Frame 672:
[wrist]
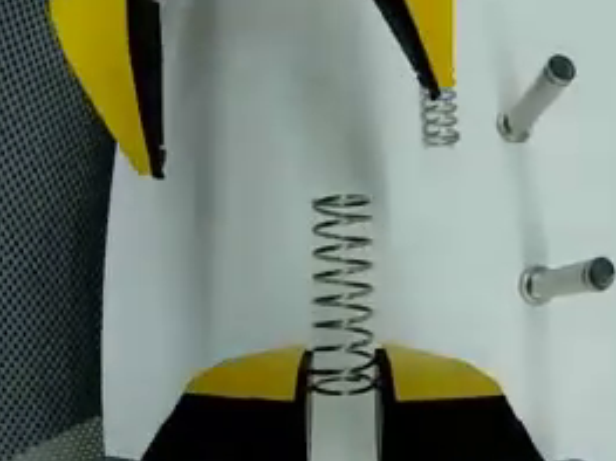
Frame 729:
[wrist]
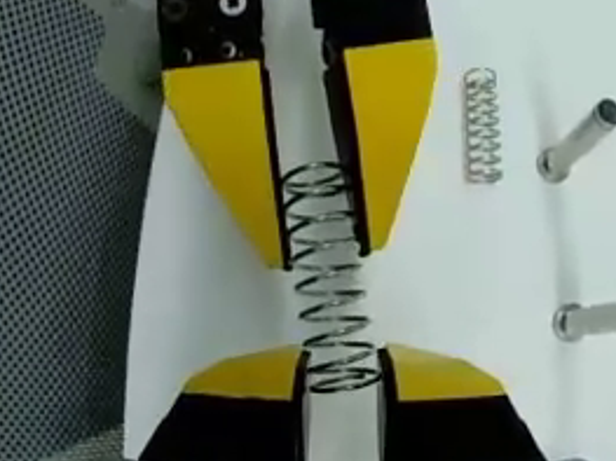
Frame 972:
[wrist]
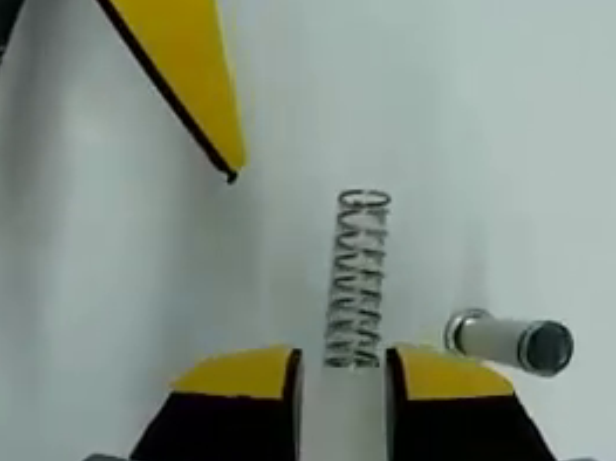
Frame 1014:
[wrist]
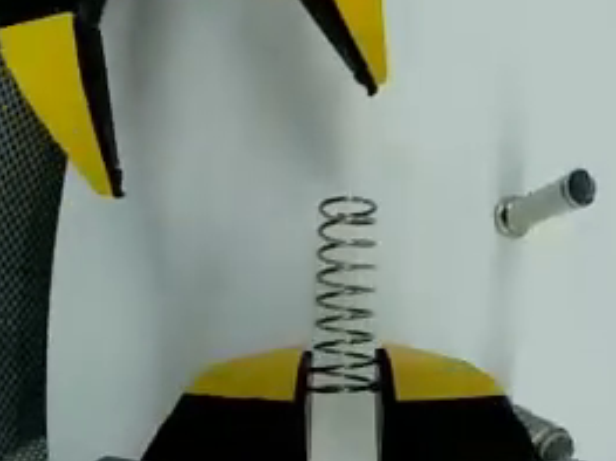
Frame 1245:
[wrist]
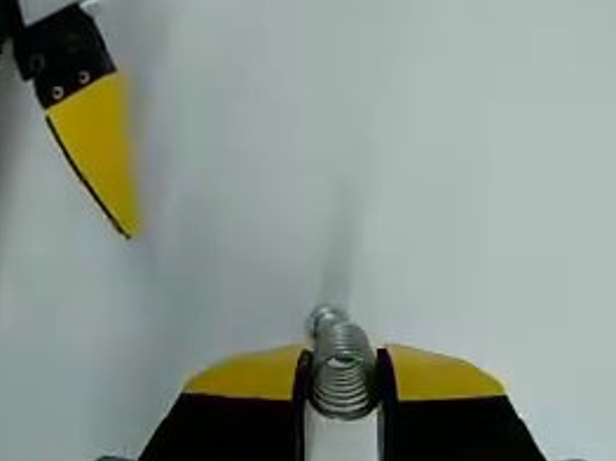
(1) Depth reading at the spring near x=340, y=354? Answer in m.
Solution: 0.124 m
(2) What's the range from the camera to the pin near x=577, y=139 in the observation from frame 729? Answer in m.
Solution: 0.173 m
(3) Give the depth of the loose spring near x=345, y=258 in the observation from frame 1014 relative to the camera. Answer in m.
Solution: 0.187 m
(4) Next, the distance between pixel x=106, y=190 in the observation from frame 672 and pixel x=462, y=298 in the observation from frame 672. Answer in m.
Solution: 0.183 m
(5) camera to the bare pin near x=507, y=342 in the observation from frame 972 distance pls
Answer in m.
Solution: 0.101 m
